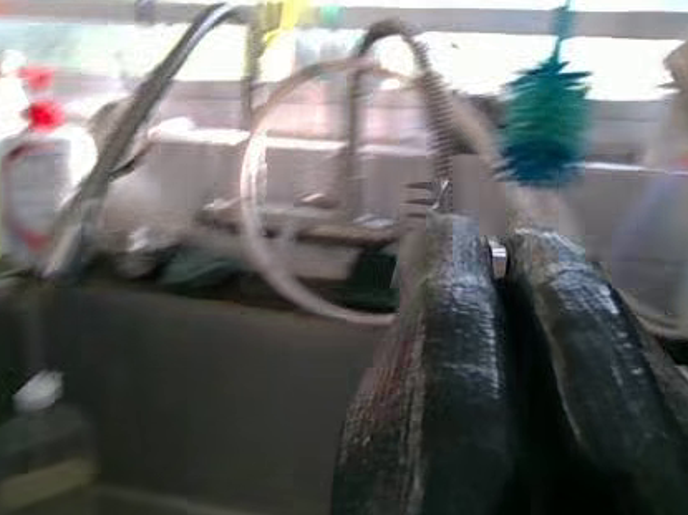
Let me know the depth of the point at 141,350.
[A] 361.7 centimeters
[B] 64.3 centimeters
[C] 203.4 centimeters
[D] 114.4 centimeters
[B]
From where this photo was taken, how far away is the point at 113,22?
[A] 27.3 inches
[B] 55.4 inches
[A]
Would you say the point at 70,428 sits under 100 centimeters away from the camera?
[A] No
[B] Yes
[B]
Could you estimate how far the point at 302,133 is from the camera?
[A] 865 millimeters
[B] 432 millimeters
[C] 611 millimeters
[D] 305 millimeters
[C]
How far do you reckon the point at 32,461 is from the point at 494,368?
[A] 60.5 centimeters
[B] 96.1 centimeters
[A]
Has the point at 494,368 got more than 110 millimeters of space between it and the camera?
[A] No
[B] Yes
[A]
